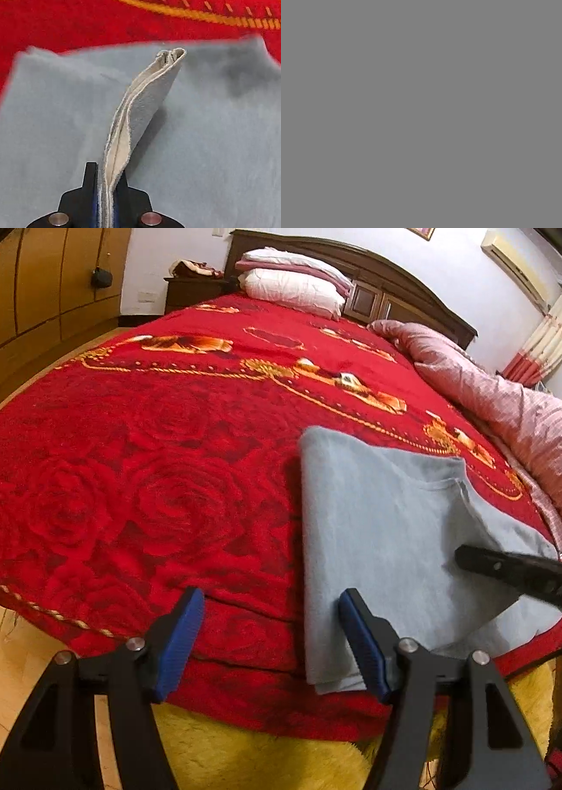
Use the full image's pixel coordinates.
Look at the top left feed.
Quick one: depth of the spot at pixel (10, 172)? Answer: about 7.2 in
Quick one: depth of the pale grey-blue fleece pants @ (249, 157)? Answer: about 6.4 in
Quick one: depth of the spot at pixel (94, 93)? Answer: about 7.8 in
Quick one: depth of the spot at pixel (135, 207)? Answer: about 3.6 in
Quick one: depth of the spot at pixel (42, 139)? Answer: about 7.5 in
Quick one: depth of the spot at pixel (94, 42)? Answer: about 9.5 in
